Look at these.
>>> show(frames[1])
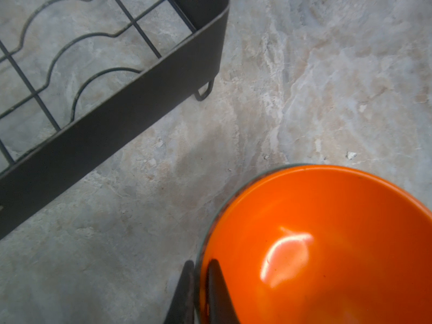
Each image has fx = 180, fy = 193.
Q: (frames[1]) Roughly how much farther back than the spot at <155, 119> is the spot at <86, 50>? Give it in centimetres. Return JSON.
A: {"result_cm": 2.9}
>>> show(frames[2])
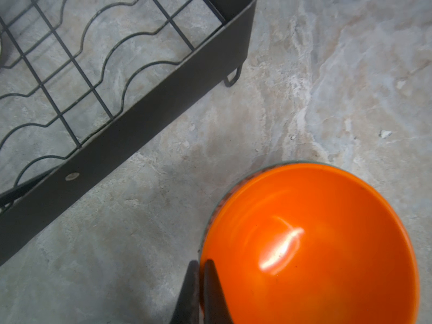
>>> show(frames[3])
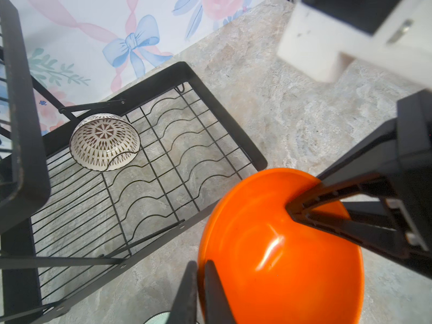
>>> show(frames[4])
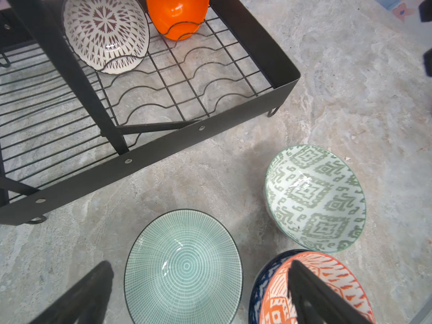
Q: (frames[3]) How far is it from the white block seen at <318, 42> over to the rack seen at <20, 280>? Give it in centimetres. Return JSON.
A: {"result_cm": 42.7}
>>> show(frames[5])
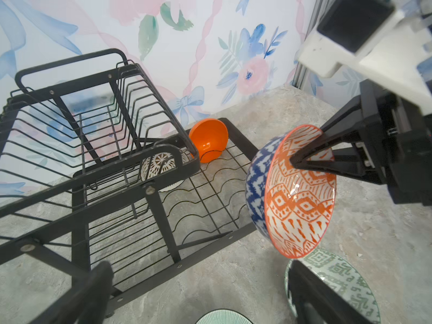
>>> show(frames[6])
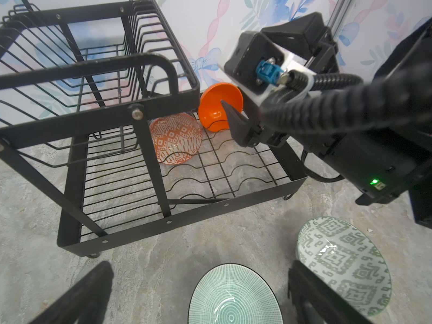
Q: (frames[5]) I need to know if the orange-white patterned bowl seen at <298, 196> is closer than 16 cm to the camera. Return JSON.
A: {"result": false}
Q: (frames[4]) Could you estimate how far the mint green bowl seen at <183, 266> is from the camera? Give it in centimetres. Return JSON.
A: {"result_cm": 21.2}
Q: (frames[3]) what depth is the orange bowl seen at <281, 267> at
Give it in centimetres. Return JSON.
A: {"result_cm": 13.9}
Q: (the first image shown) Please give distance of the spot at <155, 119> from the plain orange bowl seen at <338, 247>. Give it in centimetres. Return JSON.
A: {"result_cm": 13.7}
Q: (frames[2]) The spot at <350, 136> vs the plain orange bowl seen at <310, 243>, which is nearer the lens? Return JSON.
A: {"result": "plain orange bowl seen at <310, 243>"}
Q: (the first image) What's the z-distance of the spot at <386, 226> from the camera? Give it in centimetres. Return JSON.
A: {"result_cm": 10.0}
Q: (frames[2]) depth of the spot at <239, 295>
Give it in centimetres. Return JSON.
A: {"result_cm": 11.5}
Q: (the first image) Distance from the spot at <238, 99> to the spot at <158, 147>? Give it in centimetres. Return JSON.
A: {"result_cm": 8.1}
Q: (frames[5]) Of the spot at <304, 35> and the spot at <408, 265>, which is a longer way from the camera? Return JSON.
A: {"result": "spot at <304, 35>"}
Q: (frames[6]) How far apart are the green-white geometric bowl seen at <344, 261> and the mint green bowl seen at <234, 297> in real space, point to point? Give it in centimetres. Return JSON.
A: {"result_cm": 18.4}
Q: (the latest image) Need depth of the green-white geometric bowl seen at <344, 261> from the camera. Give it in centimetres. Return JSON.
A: {"result_cm": 30.5}
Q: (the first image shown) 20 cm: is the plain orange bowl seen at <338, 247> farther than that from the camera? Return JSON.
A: {"result": false}
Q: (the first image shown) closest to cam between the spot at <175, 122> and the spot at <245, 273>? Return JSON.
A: {"result": "spot at <245, 273>"}
